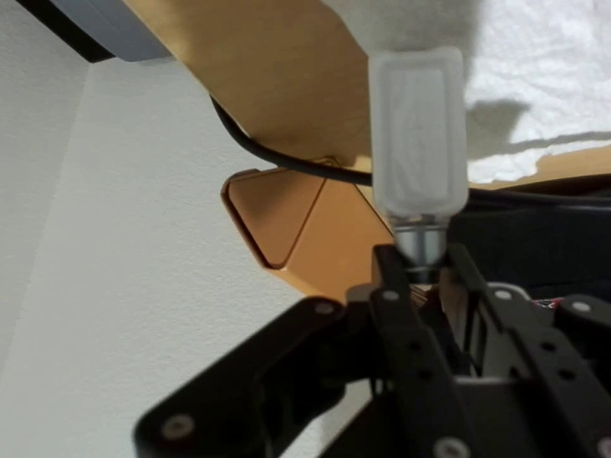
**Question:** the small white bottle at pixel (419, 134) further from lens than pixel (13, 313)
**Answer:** no

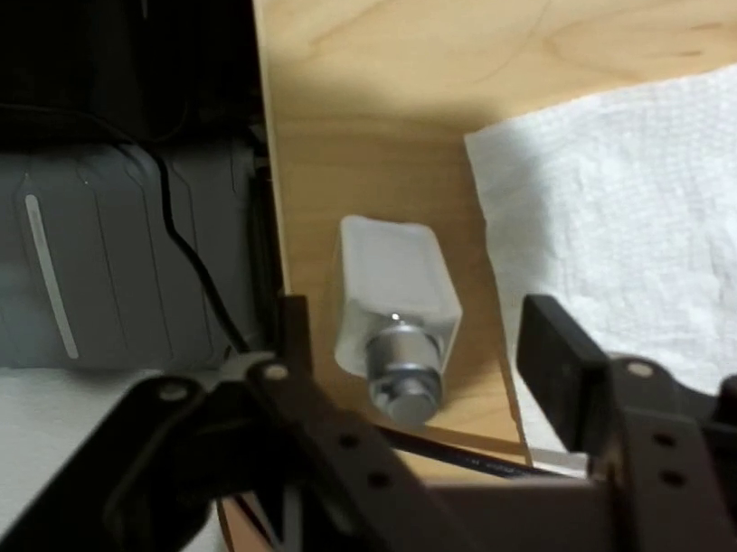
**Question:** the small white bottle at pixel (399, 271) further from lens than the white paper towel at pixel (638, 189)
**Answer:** no

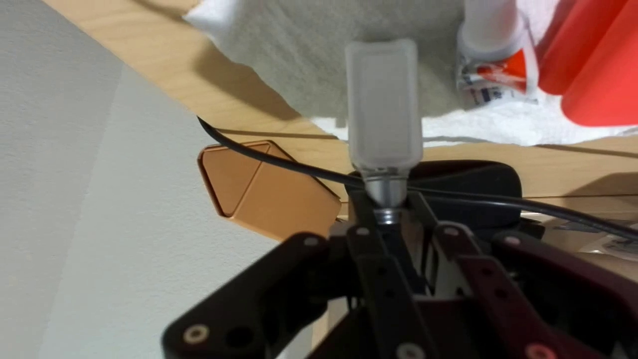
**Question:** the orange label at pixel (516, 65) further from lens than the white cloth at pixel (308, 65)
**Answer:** no

